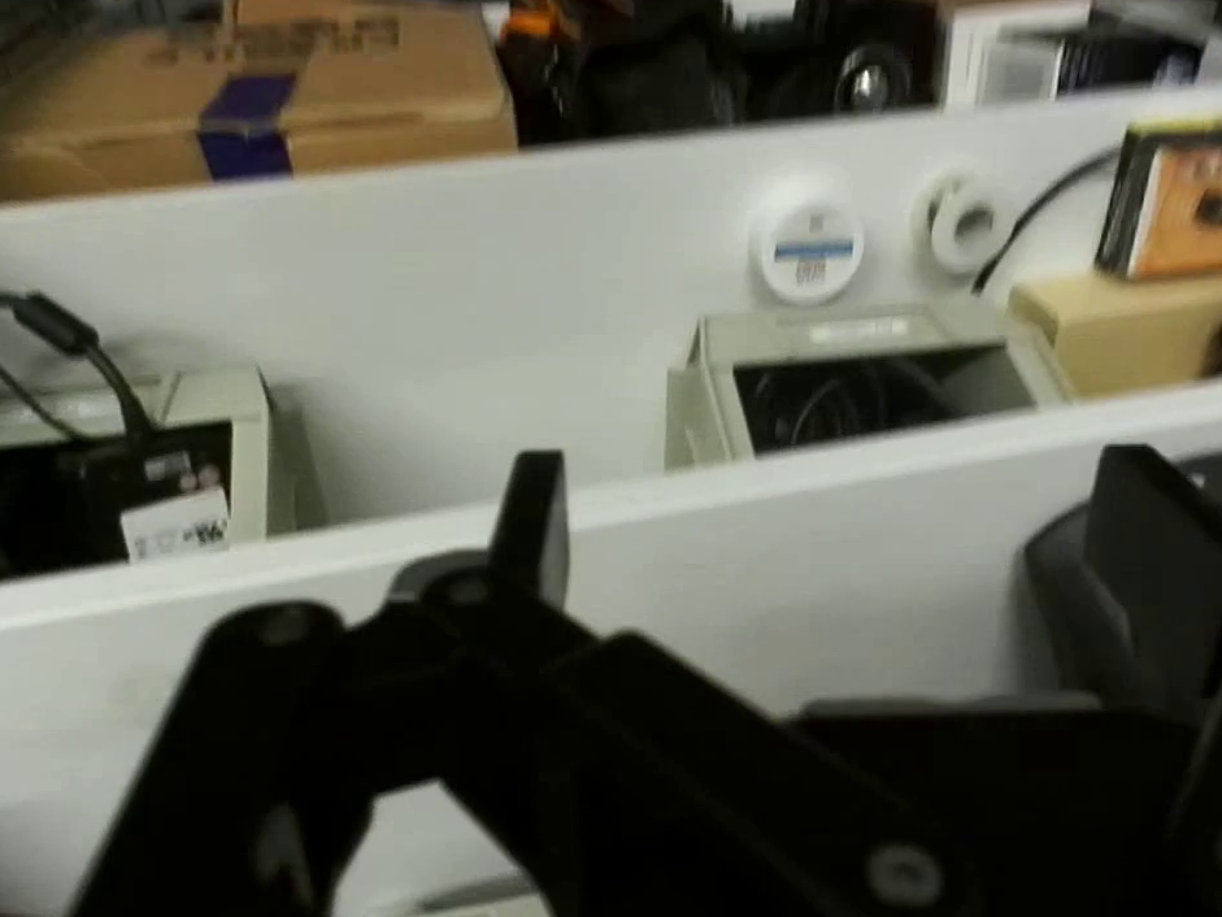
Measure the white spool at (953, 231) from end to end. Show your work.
Physical size ≈ 5.4 cm
Endpoints: (931, 255), (990, 191)
Apparent size = √((990 - 931)² + (255 - 191)²) = 87 px
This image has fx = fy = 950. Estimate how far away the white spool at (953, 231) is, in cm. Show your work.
Depth = focal length × physical size / apparent size = 950 × 5.4 / 87 = 59.0 cm
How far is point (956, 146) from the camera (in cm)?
61.1
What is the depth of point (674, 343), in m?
0.632
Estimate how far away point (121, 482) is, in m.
0.485
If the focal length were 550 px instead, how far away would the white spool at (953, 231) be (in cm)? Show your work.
Depth = focal length × physical size / apparent size = 550 × 5.4 / 87 = 34.1 cm
